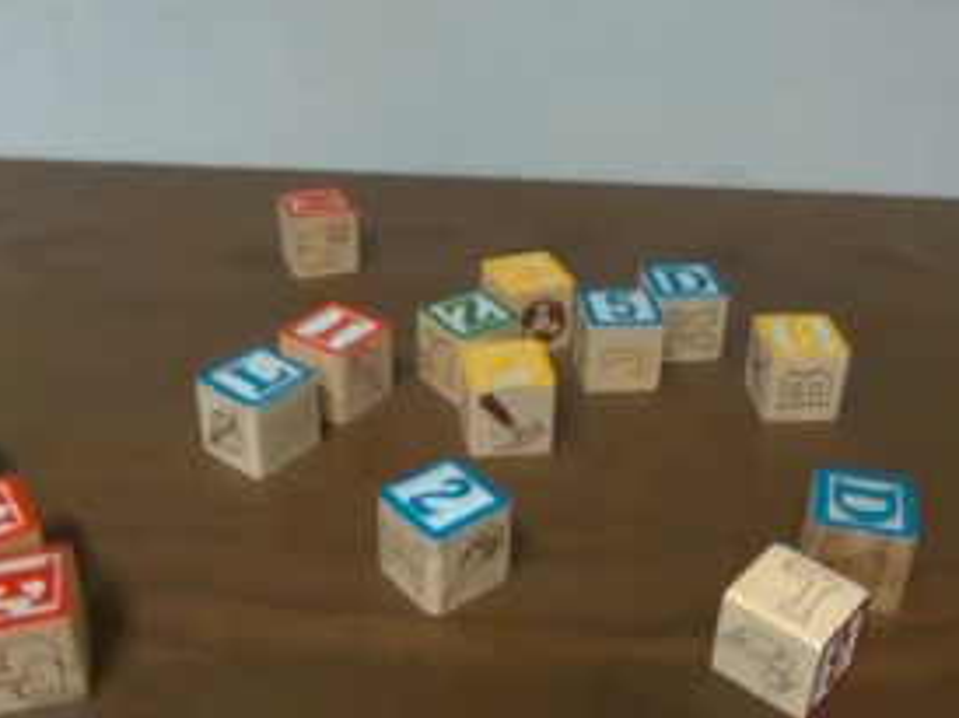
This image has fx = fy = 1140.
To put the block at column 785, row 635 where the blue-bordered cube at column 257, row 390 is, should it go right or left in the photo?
left

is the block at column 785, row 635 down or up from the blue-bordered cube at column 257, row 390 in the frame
down

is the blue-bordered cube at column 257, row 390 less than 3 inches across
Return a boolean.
true

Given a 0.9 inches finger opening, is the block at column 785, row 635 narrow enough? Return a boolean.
false

